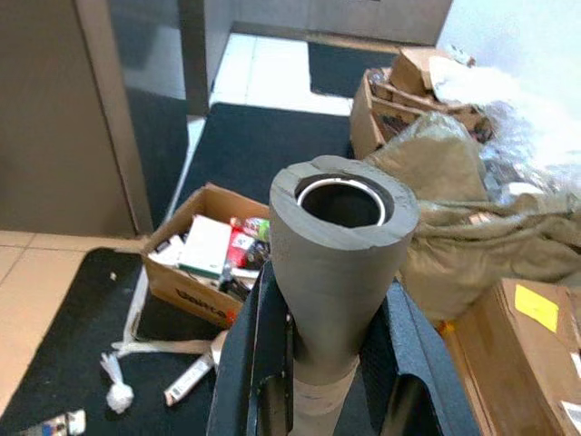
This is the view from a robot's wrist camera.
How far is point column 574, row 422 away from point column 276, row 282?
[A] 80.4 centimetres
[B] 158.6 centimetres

A

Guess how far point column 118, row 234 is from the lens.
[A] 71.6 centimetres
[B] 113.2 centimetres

B

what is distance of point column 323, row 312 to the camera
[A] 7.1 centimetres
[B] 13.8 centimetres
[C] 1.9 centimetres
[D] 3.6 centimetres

A

